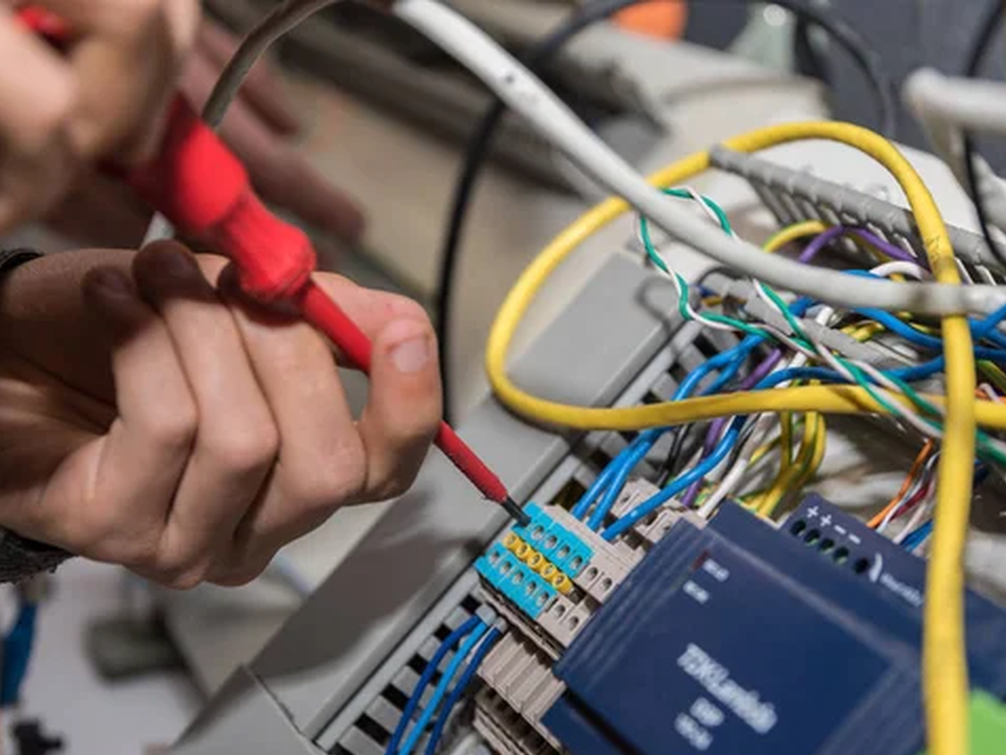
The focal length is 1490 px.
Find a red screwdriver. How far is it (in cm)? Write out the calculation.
Pixel: (256, 243)
Edge pixels: (28, 7), (526, 521)
Apparent span = √((526 - 28)² + (521 - 7)²) = 716 px
Real span ≈ 19.5 cm
Depth = focal length × real span / apparent span = 1490 × 19.5 / 716 = 40.6 cm
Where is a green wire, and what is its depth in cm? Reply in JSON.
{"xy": [857, 374], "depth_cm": 46.6}
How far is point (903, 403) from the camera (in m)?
0.452
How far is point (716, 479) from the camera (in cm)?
52.2
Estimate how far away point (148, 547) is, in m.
0.481
